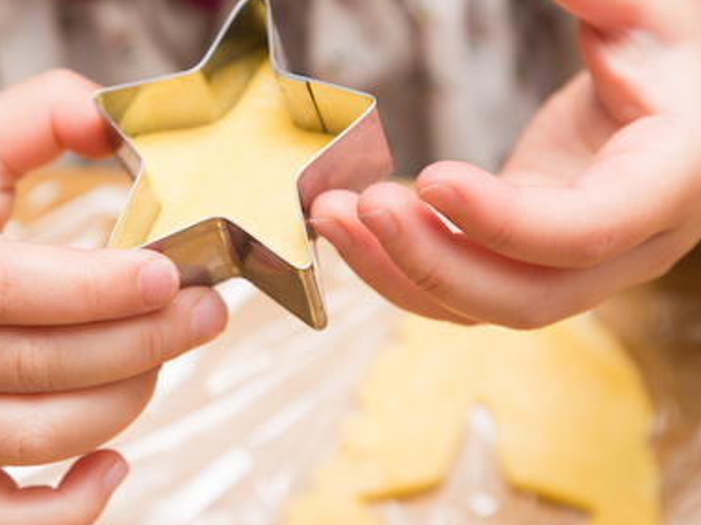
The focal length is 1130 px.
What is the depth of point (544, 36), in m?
0.312
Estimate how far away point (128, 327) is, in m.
0.160
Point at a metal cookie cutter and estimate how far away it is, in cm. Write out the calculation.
Position in the image: (216, 101)
Edges: (227, 19), (286, 308)
Apparent size = sqrt((286 - 227)**2 + (308 - 19)**2) = 295 px
Actual size ~ 4.0 cm
Depth = focal length * actual size / apparent size = 1130 * 4.0 / 295 = 15.3 cm
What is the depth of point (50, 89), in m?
0.178
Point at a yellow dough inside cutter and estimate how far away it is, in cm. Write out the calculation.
Position in the image: (236, 169)
Edges: (151, 180), (329, 141)
Apparent size = sqrt((329 - 151)**2 + (180 - 141)**2) = 182 px
Actual size ~ 2.6 cm
Depth = focal length * actual size / apparent size = 1130 * 2.6 / 182 = 16.1 cm
